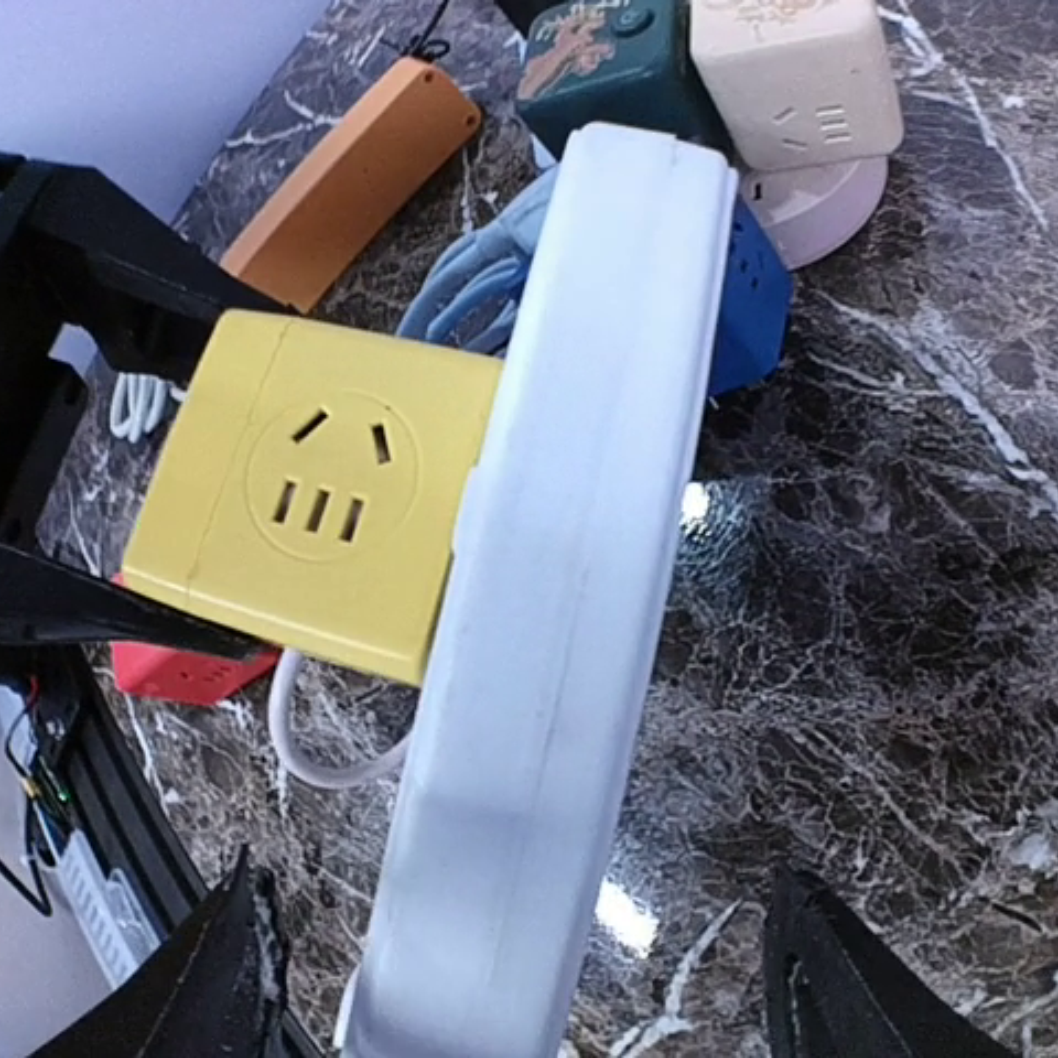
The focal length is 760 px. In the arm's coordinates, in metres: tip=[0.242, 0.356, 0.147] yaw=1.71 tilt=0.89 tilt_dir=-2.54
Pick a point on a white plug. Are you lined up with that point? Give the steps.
White plug: pixel (796, 76)
Going straight down, the gripper lands at: (546, 913)
Gap right in the picture ≈ 0.051 m
Gap up in the picture ≈ 0.198 m
Picture right, in the arm's axes = (cos(yaw), sin(yaw)) = (cos(1.71), sin(1.71)) = (-0.139, 0.990)
Picture up, in the arm's axes = (-sin(yaw), cos(yaw)) = (-0.990, -0.139)
Move = gap right * picture right + gap up * picture up = 0.051 * (-0.139, 0.990) + 0.198 * (-0.990, -0.139) = (-0.203, 0.023) m
Target = tip + move = (0.242, 0.356) + (-0.203, 0.023) = (0.039, 0.379) m
Distance to move = sqrt((-0.203)^2 + 0.023^2) = 0.204 m
Lined up (within 0.02 m)? 0.204 >= 0.02, so no
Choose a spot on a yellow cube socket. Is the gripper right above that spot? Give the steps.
Yellow cube socket: pixel (322, 450)
Going straight down, the gripper lands at: (546, 913)
Gap right in the picture ≈ -0.037 m
Gap up in the picture ≈ 0.073 m
Picture right, in the arm's axes = (cos(yaw), sin(yaw)) = (cos(1.71), sin(1.71)) = (-0.139, 0.990)
Picture up, in the arm's axes = (-sin(yaw), cos(yaw)) = (-0.990, -0.139)
Move = gap right * picture right + gap up * picture up = -0.037 * (-0.139, 0.990) + 0.073 * (-0.990, -0.139) = (-0.067, -0.047) m
Target = tip + move = (0.242, 0.356) + (-0.067, -0.047) = (0.175, 0.309) m
Distance to move = sqrt((-0.067)^2 + (-0.047)^2) = 0.082 m
Lined up (within 0.02 m)? 0.082 >= 0.02, so no
